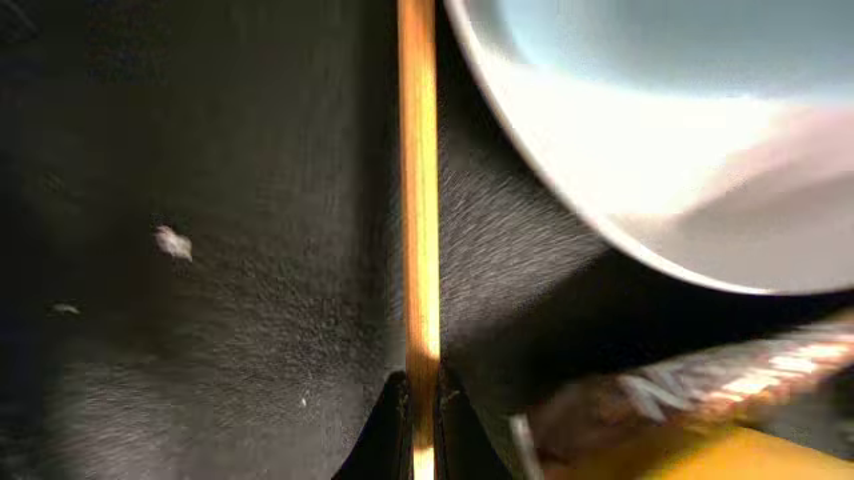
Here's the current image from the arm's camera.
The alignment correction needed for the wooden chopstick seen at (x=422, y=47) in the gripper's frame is 0 centimetres left and 7 centimetres up.
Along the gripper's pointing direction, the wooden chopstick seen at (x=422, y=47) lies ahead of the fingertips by 3 centimetres.
